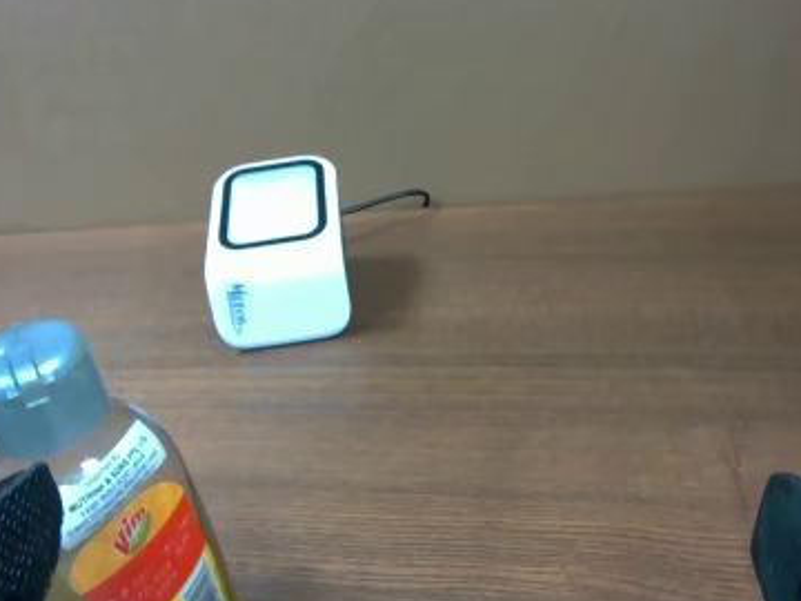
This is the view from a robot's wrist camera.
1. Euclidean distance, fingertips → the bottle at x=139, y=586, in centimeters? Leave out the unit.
14.2
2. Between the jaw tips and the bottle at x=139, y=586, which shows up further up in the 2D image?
the jaw tips
